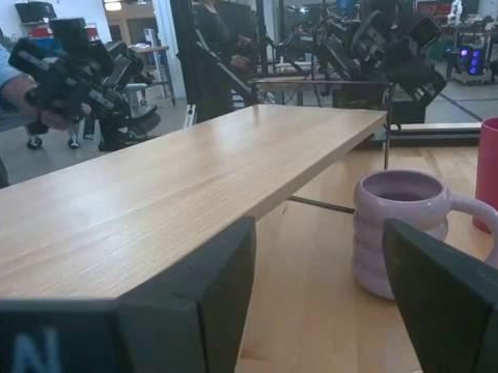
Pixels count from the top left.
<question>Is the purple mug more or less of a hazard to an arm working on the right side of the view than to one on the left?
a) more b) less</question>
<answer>a</answer>
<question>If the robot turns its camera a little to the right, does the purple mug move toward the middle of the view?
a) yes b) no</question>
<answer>a</answer>
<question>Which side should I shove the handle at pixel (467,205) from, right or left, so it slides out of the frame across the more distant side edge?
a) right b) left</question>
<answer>a</answer>
